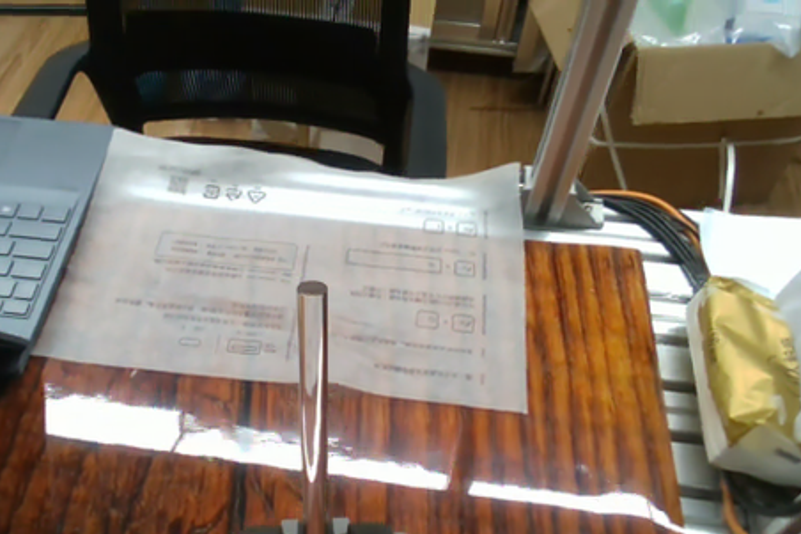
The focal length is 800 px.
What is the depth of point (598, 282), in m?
0.602
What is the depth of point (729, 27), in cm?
147.1
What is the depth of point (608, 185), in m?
1.726
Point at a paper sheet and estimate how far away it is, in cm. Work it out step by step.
Position in the image: (224, 222)
Edges: (80, 239), (522, 289)
Apparent size = sqrt((522 - 80)**2 + (289 - 239)**2) = 445 px
Actual size ~ 33.9 cm
Distance = focal length * actual size / apparent size = 800 * 33.9 / 445 = 60.9 cm
